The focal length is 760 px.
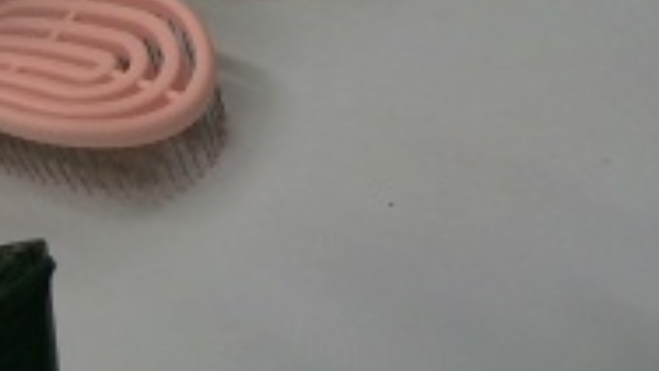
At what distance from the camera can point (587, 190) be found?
0.202 metres

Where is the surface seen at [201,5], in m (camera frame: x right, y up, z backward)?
(-0.050, 0.071, -0.304)

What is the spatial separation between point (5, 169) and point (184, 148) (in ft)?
0.207

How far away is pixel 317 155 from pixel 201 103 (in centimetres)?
3.8

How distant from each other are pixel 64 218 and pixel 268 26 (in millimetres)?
104

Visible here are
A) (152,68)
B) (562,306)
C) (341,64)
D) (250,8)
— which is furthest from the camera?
(250,8)

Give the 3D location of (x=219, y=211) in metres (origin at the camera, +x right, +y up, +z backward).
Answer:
(-0.032, -0.008, -0.223)

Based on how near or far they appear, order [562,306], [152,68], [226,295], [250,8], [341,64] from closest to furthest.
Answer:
[562,306] < [226,295] < [152,68] < [341,64] < [250,8]

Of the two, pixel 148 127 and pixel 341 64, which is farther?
pixel 341 64

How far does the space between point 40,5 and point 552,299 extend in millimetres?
196

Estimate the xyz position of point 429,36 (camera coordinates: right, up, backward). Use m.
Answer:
(0.034, 0.051, -0.263)

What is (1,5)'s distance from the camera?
272 mm

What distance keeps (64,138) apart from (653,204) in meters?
0.161

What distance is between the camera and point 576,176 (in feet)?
0.677

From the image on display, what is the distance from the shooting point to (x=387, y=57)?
0.848 ft

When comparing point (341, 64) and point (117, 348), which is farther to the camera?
point (341, 64)

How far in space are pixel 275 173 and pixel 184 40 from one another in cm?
5.3

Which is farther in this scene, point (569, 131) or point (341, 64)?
point (341, 64)

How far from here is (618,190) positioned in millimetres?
200

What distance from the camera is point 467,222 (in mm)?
203

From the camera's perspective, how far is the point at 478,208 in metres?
0.206

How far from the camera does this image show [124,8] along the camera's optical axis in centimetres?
25.7

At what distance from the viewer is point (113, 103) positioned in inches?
8.65
